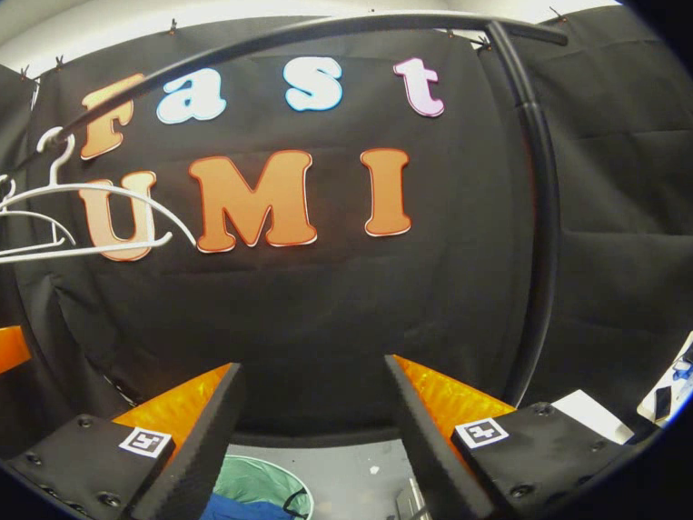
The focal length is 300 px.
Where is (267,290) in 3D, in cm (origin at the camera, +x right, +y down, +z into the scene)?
(-24.9, 11.2, 89.8)

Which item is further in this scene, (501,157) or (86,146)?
(501,157)

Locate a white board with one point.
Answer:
(592,416)

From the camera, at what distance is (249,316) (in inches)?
35.77

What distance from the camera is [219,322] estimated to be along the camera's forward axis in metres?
0.893

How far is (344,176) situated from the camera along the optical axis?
34.73 inches

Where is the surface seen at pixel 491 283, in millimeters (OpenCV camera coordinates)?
(583, 111, 1061)

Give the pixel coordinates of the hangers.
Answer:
(67, 222)

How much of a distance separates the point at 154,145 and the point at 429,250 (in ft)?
3.308

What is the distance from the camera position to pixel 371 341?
1016 mm

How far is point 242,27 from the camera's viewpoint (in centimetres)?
72.8

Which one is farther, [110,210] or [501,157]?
[501,157]

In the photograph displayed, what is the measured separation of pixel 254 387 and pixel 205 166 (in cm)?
93.3

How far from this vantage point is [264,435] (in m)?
1.136

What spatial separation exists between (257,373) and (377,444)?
76.6 cm

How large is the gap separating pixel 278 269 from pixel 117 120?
83.3cm

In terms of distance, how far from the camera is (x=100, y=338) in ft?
2.619

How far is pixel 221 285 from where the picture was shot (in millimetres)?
864
